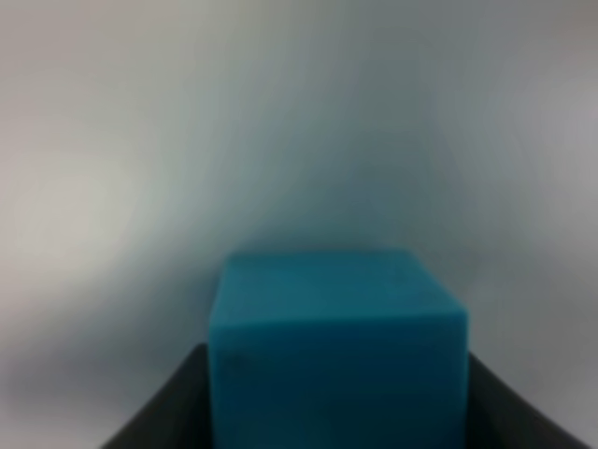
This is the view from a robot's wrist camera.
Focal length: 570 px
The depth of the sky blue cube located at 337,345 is 99 millimetres.
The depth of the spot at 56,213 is 118 millimetres.
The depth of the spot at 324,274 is 118 millimetres.
